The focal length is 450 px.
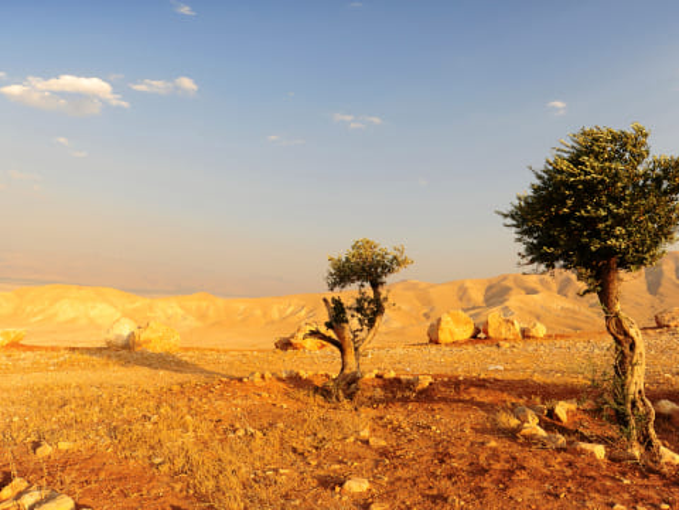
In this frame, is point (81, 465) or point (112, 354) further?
point (112, 354)

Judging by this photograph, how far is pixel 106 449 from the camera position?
10300 millimetres

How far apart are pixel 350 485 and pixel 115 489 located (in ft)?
14.1

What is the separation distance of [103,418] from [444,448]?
9.53 meters

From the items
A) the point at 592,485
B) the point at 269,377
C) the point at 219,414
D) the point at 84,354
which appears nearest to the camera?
the point at 592,485

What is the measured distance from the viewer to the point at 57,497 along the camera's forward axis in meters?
7.56

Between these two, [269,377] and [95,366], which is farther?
[95,366]

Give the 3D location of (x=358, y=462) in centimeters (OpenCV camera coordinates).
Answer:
(39, 429, 935)

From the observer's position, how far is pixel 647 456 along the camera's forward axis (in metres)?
9.43

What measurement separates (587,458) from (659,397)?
6783 mm

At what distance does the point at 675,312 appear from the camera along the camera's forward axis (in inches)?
1339

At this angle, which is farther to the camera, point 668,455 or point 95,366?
point 95,366

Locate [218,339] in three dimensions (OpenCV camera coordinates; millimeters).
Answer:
(-18821, 13146, 70299)

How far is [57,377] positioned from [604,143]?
79.1ft

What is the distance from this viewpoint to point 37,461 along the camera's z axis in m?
9.57

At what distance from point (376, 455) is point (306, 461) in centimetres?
153

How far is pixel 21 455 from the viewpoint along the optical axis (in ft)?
32.6

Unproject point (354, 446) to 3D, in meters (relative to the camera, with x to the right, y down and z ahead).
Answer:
(0.34, 4.40, 10.36)

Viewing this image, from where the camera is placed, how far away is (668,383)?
15998 mm

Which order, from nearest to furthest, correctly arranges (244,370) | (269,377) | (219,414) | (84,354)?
(219,414) < (269,377) < (244,370) < (84,354)

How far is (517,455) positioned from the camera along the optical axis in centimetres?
934

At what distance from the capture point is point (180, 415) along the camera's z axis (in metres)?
12.9

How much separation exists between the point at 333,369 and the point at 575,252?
15.9 meters
